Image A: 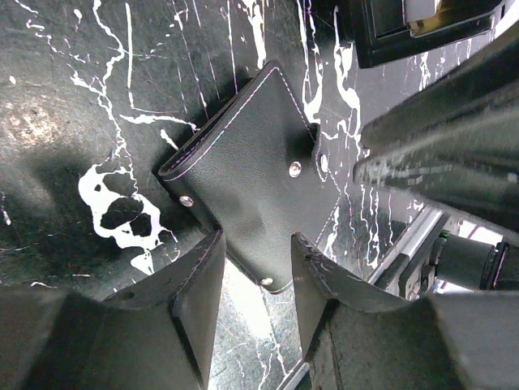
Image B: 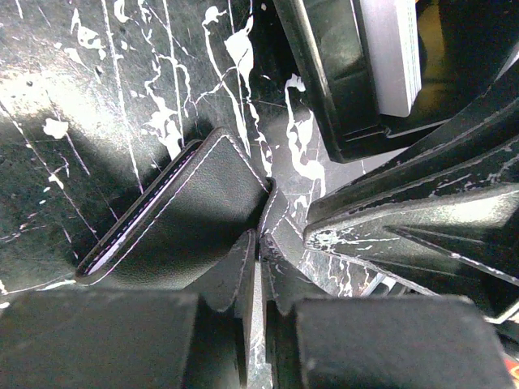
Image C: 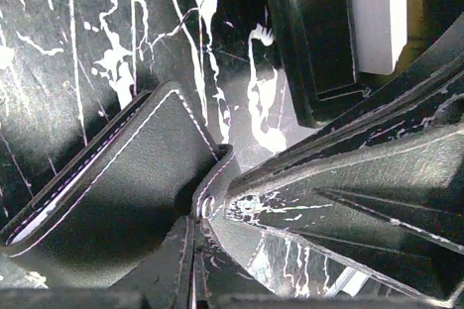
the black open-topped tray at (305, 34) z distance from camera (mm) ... 140
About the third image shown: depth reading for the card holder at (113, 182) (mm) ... 124
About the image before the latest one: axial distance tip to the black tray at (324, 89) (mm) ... 39
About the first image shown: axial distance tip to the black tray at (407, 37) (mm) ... 91
